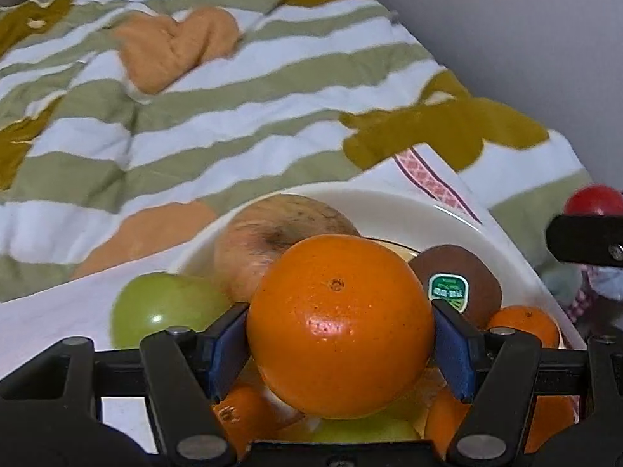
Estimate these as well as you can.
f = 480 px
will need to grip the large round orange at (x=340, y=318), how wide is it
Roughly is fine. 5 cm
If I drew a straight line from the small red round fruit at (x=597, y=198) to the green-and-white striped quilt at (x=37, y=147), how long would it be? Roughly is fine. 60 cm
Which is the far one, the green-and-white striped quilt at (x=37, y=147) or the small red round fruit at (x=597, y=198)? the green-and-white striped quilt
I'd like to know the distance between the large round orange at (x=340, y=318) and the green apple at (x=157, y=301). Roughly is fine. 8 cm
